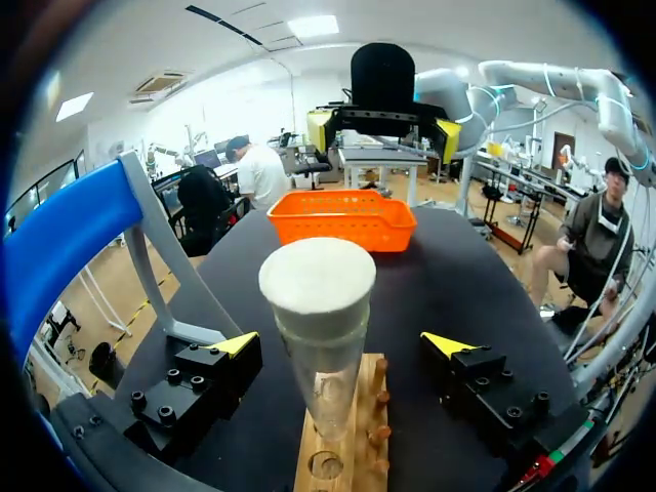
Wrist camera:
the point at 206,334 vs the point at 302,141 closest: The point at 206,334
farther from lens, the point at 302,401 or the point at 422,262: The point at 422,262
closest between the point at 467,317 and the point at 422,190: The point at 467,317
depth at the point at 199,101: 3.857 meters
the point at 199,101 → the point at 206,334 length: 6.664 meters
